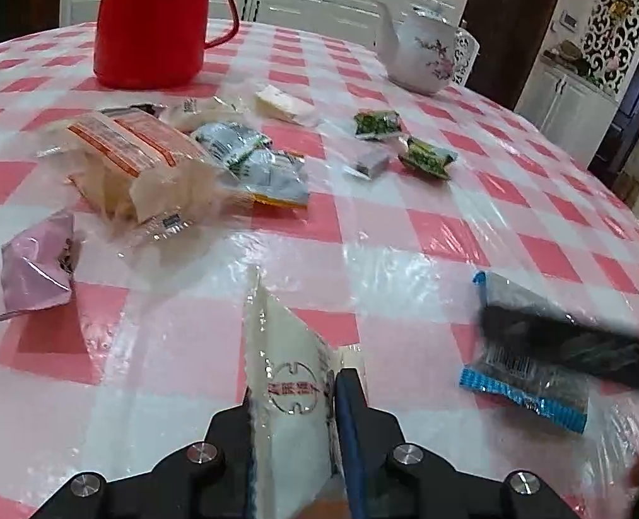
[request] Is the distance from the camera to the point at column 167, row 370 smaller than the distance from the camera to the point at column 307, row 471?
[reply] no
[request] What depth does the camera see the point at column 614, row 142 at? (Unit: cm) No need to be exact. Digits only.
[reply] 297
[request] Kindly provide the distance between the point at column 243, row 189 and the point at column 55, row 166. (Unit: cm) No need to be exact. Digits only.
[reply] 15
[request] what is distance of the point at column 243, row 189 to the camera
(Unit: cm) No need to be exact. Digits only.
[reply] 23
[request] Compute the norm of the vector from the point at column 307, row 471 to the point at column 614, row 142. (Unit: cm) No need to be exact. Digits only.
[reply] 434
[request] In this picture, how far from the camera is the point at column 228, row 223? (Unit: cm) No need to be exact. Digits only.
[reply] 22
